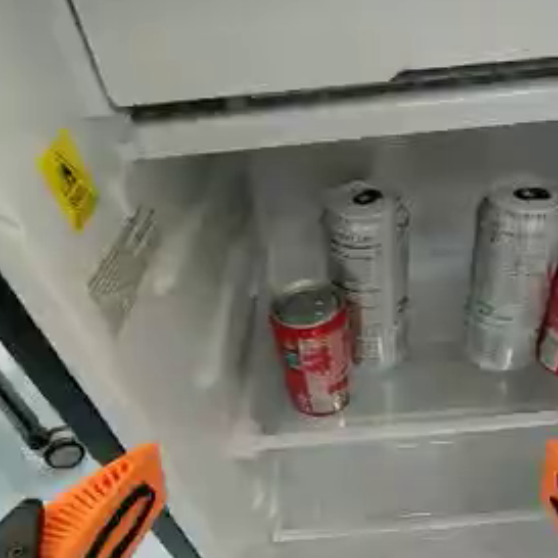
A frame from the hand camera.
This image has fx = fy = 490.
[request] how wide would u say the short red can is
(Unit: m) Answer in JSON.
[reply] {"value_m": 0.056}
[request] Given the pale shelf and the short red can, return the one closer to the camera. Answer in JSON.
[reply] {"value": "short red can"}
[request] Could you tell me how long the short red can is in the real world in m? Answer in JSON.
[reply] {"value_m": 0.109}
